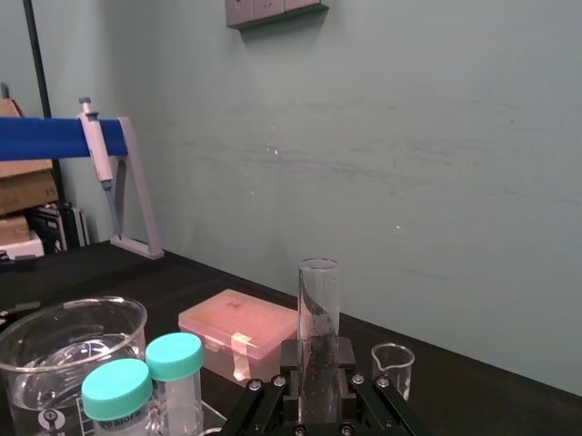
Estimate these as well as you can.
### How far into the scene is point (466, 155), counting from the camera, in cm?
62.6 cm

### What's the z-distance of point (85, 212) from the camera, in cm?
167.1 cm

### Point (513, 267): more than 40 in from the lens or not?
no

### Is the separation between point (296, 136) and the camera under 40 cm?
no

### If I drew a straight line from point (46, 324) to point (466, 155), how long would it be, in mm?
638 mm

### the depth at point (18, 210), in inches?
63.4 in

